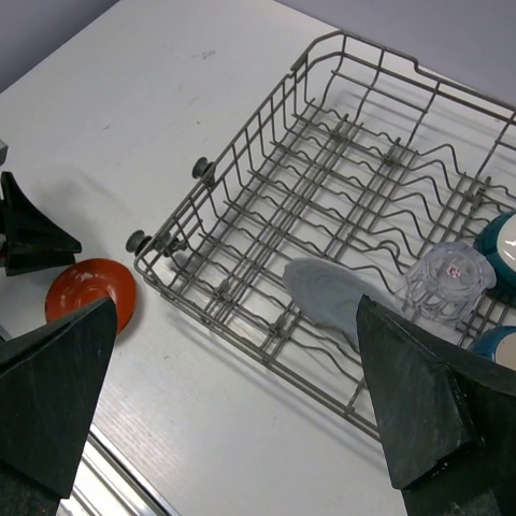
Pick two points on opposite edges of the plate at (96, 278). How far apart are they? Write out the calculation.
Real size: about 11.5 cm
Edges: (51, 286), (136, 299)
Apparent size = sqrt((136 - 51)^2 + (299 - 286)^2) = 86 px
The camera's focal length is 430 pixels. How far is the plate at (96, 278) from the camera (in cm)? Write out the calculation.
Distance = focal length * real size / apparent size = 430 * 11.5 / 86 = 57.5 cm
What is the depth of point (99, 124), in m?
0.679
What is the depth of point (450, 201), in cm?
55.5
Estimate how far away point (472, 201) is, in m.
0.549
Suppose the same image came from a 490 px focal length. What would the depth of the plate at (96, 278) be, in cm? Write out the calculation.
Distance = focal length * real size / apparent size = 490 * 11.5 / 86 = 65.5 cm
